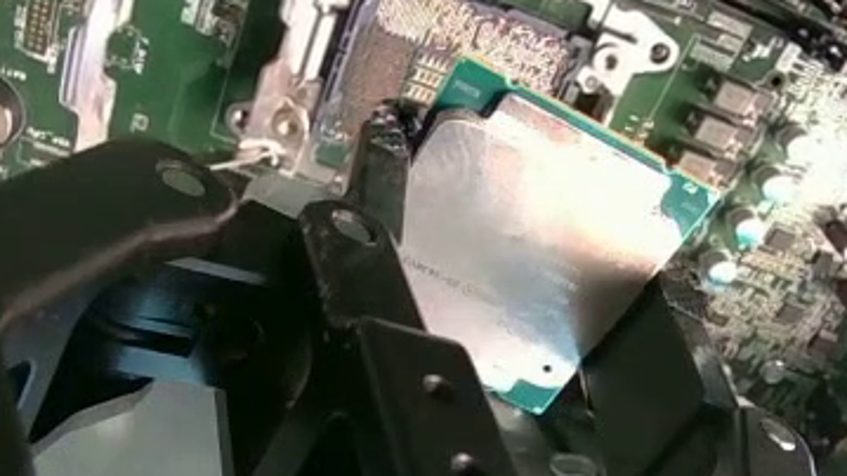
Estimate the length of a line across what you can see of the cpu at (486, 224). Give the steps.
Physical size ≈ 4.1 cm
Opposite edges: (406, 178), (629, 306)
Size in pixels = √((629 − 406)² + (306 − 178)²) = 257 px
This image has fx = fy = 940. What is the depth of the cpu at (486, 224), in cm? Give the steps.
Depth = focal length × physical size ÷ size in pixels = 940 × 4.1 ÷ 257 = 15.0 cm
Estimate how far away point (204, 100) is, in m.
0.245
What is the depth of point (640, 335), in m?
0.145
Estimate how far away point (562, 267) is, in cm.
14.6
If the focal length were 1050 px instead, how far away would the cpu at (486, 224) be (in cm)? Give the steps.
Depth = focal length × physical size ÷ size in pixels = 1050 × 4.1 ÷ 257 = 16.8 cm
